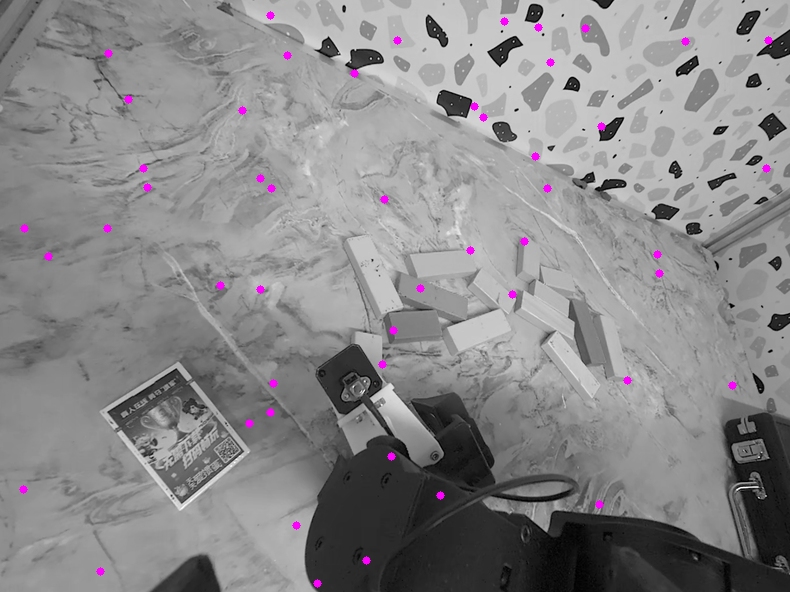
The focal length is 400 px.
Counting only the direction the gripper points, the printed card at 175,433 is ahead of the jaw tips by 175 millimeters.
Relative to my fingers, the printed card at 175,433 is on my left.
